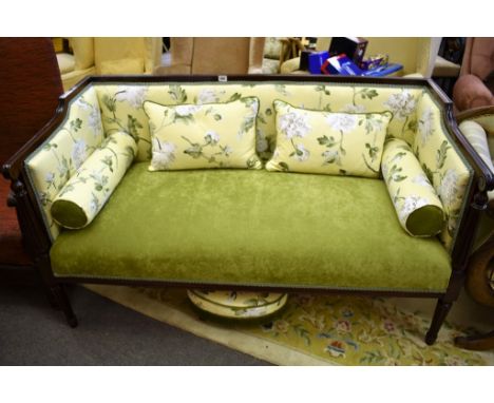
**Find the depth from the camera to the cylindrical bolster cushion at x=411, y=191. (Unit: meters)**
2.15 meters.

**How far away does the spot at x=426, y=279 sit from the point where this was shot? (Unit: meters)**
2.07 meters.

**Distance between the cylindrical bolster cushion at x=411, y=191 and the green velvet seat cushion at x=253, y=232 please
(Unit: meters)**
0.53 meters.

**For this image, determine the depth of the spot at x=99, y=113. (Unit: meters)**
2.53 meters.

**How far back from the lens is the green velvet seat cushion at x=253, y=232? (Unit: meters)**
2.15 meters.

